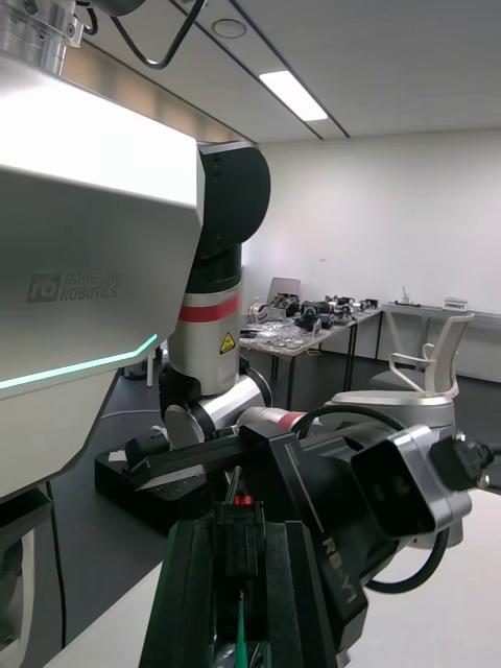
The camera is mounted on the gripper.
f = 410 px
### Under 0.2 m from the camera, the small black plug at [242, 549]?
yep

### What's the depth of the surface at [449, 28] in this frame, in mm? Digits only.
2782

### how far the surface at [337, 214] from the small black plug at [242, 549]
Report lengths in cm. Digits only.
538.1

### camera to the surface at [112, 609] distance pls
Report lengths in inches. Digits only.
23.4

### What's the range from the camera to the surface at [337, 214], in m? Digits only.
5.110

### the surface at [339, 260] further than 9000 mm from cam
nope

